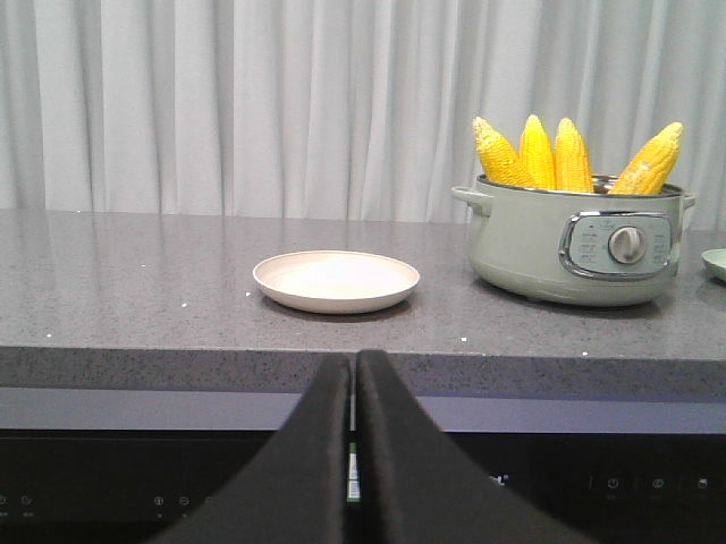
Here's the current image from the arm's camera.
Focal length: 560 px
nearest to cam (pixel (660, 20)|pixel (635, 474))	pixel (635, 474)
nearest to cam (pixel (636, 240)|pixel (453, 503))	pixel (453, 503)
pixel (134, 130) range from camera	1079 mm
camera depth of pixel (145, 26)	1044 mm
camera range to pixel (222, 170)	1113 mm
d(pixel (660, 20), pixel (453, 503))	1209 mm
